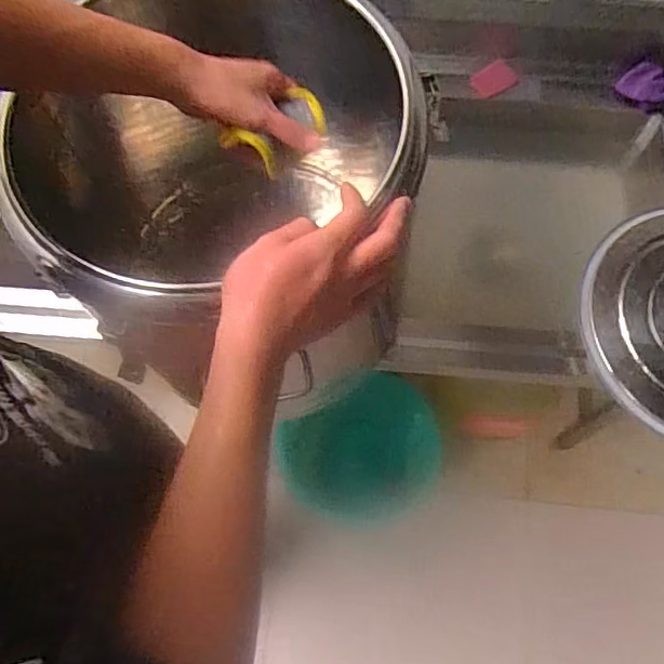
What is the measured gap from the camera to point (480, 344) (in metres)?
0.88

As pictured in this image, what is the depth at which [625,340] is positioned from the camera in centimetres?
83.9

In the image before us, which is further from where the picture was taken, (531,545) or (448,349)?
(531,545)

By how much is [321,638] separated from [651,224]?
119.6 cm

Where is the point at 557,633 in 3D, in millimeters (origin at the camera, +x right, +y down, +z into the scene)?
(534, 712, 1486)

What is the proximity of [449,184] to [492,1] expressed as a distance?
29.9 centimetres

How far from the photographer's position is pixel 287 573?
5.218 feet

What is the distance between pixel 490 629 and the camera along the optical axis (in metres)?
1.51

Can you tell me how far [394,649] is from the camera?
1513mm

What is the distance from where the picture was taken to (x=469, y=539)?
5.197 ft

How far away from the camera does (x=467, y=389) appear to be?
1.34m

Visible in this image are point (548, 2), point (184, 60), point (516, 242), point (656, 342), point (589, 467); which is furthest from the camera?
point (589, 467)

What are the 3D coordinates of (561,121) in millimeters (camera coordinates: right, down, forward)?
(399, -365, 1069)

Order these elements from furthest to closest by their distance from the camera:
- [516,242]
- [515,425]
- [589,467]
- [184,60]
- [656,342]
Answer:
[589,467], [515,425], [516,242], [656,342], [184,60]

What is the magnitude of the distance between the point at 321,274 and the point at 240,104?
0.21m

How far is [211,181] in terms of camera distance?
909mm

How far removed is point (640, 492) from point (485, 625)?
0.50m

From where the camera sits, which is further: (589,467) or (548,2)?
(589,467)

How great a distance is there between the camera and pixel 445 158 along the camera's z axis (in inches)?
44.34

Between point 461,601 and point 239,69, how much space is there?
138.0 centimetres

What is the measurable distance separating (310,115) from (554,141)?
2.080ft

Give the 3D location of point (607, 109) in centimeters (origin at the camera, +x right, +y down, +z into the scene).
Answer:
(46.8, -37.8, 104.3)
